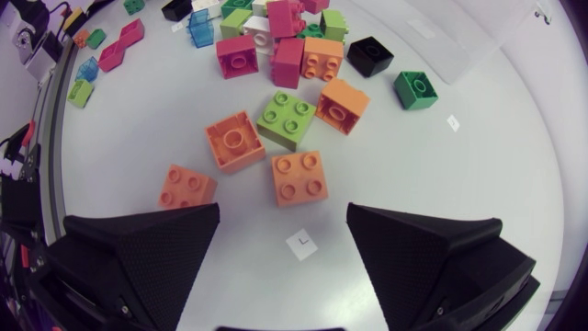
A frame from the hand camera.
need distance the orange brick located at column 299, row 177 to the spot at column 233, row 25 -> 146 millimetres.
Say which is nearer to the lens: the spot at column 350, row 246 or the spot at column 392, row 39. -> The spot at column 350, row 246.
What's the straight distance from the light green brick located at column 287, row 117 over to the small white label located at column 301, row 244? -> 87 millimetres.
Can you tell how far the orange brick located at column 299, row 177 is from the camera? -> 127 millimetres.
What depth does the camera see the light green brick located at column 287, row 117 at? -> 141 millimetres.
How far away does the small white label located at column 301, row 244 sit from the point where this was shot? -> 132 millimetres.
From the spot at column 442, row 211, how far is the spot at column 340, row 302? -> 113 millimetres.
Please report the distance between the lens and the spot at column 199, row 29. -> 169 millimetres.
